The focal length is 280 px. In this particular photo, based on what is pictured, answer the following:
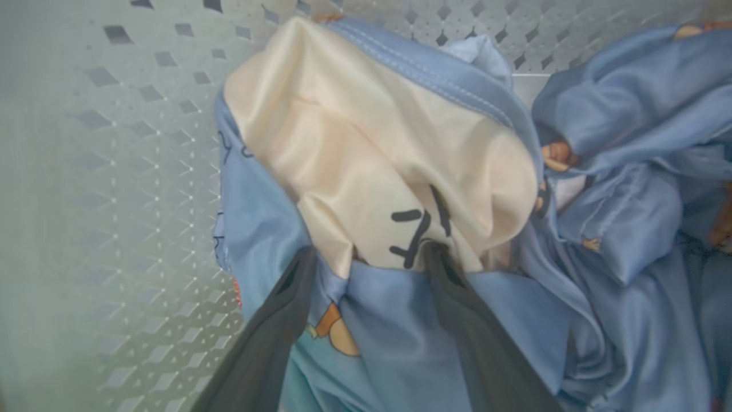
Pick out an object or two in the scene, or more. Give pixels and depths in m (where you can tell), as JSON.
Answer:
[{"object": "clothes", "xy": [617, 114], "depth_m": 0.100}, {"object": "cream panel", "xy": [371, 143]}]

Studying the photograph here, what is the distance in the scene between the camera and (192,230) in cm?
13.9

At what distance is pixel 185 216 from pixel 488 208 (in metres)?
0.14

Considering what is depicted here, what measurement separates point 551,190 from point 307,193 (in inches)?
3.99

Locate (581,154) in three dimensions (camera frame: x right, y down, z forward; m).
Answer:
(0.084, -0.025, 0.107)

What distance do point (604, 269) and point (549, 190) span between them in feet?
0.12

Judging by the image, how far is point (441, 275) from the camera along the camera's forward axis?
3.60 inches

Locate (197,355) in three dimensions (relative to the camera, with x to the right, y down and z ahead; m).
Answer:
(-0.087, 0.071, 0.141)

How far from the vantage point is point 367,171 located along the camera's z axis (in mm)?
99

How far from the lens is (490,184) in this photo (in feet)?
0.35

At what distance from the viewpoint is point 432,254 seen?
0.10 meters

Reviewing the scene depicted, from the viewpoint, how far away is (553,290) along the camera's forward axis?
11.7 centimetres

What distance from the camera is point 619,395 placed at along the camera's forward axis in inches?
3.80

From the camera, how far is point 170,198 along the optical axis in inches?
5.26

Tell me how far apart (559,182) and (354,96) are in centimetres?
9.2
